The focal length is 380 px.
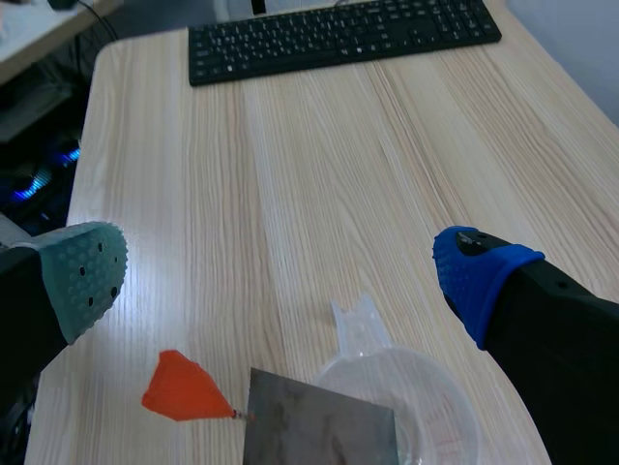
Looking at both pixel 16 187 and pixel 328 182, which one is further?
pixel 16 187

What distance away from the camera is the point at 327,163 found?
0.414 meters

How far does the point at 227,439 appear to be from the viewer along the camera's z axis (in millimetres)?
278

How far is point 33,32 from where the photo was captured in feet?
1.919

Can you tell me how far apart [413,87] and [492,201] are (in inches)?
7.31

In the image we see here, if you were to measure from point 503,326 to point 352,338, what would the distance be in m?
0.235

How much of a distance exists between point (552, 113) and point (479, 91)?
8.7cm

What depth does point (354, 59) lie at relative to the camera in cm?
49.7

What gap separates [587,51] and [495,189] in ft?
1.266

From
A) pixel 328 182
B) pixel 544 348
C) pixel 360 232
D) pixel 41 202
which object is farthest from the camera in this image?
pixel 41 202

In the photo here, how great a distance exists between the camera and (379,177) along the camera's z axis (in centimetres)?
39.9

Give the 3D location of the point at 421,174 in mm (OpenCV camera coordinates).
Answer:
(111, -58, 399)

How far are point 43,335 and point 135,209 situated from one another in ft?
1.116

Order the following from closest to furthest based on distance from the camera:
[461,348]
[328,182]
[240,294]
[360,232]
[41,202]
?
[461,348] → [240,294] → [360,232] → [328,182] → [41,202]

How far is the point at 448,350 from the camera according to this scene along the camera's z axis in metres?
0.304

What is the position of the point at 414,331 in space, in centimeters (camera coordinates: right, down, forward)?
(8.2, 8.4, 31.4)

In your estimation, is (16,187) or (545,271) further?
(16,187)

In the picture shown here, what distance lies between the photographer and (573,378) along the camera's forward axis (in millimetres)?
67

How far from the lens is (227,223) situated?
0.380m

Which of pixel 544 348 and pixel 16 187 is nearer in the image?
pixel 544 348

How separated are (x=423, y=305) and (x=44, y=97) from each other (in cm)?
103.4

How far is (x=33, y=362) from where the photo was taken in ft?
0.267

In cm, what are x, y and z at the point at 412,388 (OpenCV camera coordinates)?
(7.5, 12.2, 29.0)
